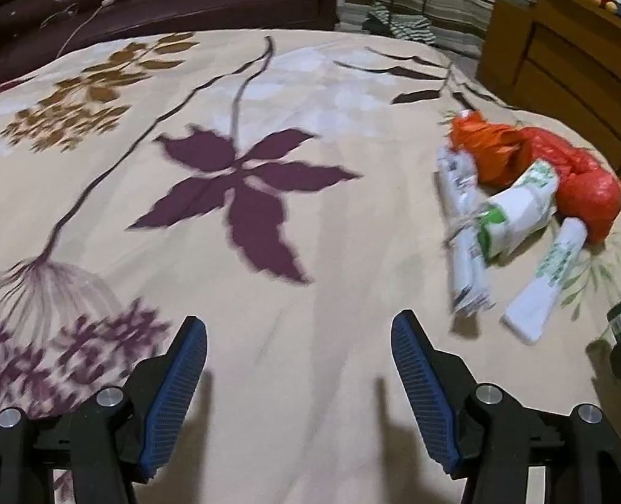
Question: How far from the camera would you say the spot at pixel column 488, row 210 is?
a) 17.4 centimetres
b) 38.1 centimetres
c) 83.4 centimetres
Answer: a) 17.4 centimetres

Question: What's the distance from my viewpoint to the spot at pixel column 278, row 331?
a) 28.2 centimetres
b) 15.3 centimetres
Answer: b) 15.3 centimetres

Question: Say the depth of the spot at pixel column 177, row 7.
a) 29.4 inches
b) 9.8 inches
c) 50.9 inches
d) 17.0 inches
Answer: c) 50.9 inches

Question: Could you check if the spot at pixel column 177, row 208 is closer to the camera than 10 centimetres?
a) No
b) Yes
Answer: a) No

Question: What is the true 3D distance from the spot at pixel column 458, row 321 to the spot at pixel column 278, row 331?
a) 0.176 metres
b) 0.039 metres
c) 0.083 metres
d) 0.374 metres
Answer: c) 0.083 metres

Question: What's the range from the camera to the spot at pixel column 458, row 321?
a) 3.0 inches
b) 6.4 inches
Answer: b) 6.4 inches

